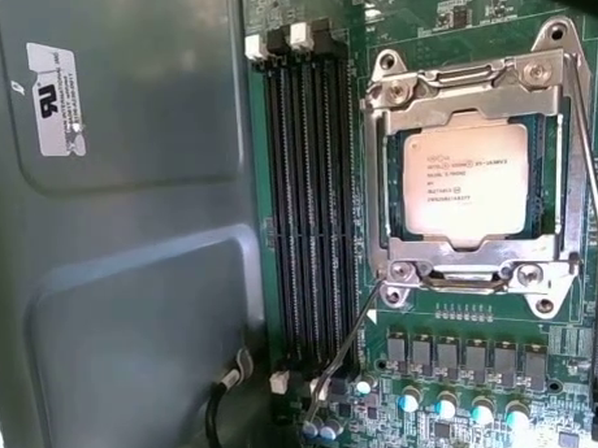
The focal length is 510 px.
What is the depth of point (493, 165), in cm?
18.2
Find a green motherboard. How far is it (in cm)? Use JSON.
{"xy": [558, 378], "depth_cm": 19.4}
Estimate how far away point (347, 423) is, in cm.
24.7
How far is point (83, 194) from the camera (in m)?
0.16
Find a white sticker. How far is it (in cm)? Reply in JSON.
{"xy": [56, 96], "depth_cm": 14.8}
